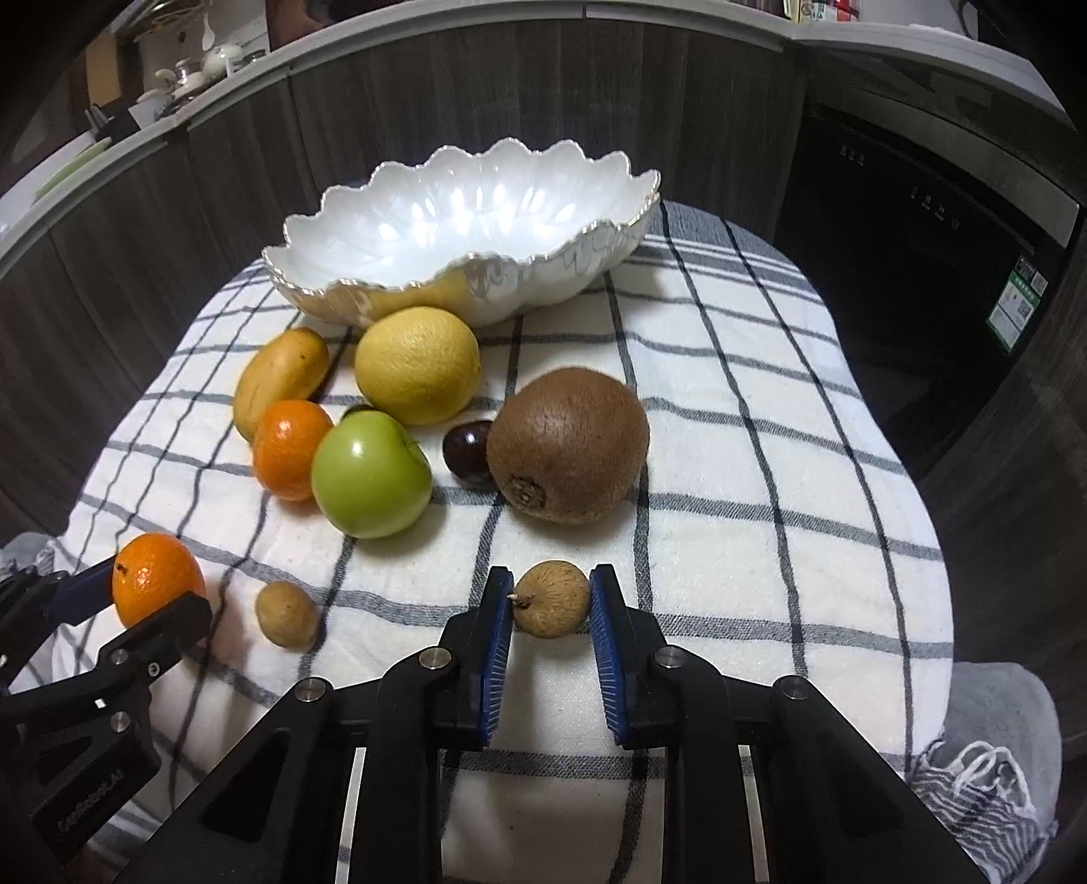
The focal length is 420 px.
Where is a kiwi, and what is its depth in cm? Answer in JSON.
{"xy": [568, 443], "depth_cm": 13.4}
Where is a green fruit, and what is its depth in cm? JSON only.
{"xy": [371, 474], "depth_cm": 13.6}
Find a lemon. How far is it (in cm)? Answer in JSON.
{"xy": [416, 360], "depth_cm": 16.3}
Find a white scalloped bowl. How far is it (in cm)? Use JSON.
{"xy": [503, 231], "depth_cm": 31.4}
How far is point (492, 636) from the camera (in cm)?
8.3
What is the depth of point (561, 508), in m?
0.142
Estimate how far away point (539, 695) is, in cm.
12.7
